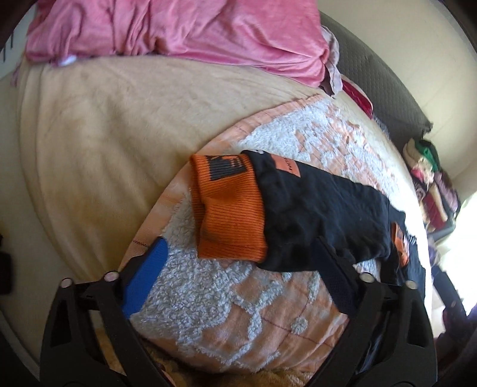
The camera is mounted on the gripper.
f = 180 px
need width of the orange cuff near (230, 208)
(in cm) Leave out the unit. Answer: 5.1
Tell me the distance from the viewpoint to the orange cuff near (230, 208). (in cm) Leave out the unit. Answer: 11.9
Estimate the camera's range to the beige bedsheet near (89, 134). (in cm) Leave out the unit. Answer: 11.5
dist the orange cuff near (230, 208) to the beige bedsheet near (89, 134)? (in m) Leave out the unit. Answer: 0.137
